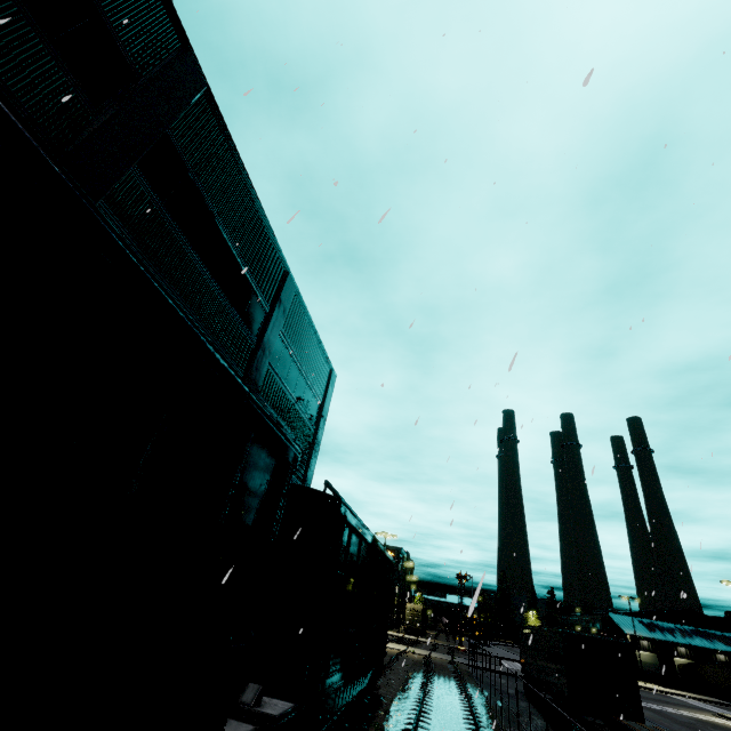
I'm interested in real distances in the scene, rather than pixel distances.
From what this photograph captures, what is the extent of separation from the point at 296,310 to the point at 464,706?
19.3 m

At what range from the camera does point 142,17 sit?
8.73 meters

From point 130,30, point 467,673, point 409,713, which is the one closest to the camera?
point 130,30

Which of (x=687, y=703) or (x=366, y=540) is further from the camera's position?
(x=687, y=703)

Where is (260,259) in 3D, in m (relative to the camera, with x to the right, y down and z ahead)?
(-4.12, -4.17, 14.41)

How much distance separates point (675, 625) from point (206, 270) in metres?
83.0

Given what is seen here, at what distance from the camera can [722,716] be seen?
3123 cm

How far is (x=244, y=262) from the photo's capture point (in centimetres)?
1333

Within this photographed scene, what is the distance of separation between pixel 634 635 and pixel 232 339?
2831 inches

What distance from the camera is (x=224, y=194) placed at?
1202 cm

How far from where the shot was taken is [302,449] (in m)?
19.1

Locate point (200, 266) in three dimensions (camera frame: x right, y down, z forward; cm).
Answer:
(-497, -298, 1102)

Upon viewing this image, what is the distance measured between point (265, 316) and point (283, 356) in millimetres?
2520

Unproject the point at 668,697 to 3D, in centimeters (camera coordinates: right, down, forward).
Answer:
(3363, 3679, 4053)

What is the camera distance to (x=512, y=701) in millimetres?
21641

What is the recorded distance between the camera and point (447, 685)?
66.6 ft

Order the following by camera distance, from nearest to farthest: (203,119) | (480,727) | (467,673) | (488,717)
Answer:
(203,119)
(480,727)
(488,717)
(467,673)

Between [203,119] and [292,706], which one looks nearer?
[292,706]

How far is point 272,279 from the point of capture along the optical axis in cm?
1537

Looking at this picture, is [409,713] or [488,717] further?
[488,717]

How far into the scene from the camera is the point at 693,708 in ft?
113

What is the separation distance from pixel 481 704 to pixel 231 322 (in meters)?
21.0

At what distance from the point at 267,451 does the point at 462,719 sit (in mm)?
16317
